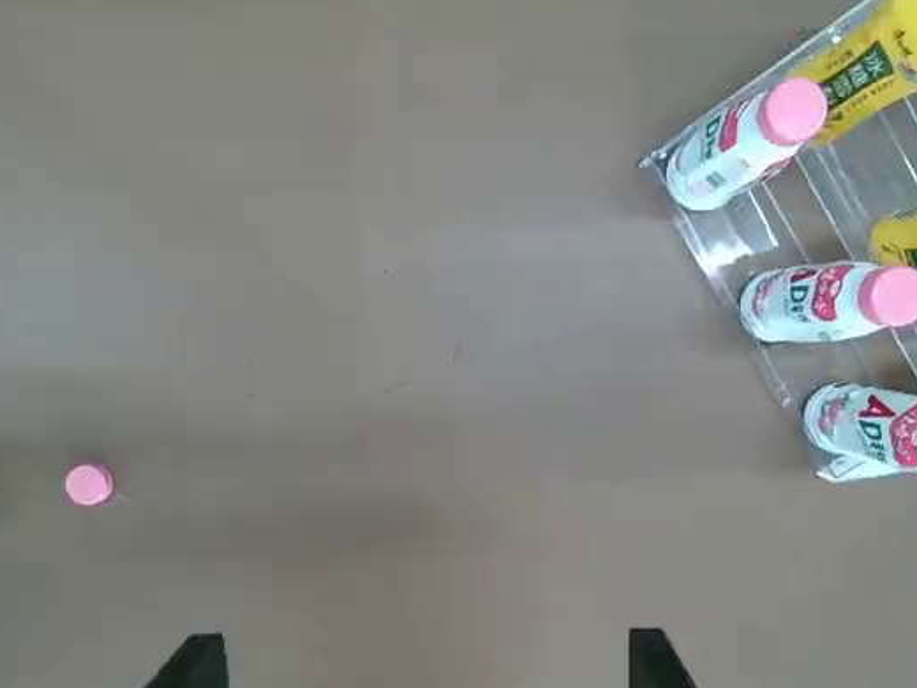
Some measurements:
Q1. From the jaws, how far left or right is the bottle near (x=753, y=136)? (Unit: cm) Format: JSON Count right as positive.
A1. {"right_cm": 19.8}

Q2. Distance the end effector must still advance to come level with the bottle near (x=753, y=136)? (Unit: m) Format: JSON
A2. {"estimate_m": 0.327}

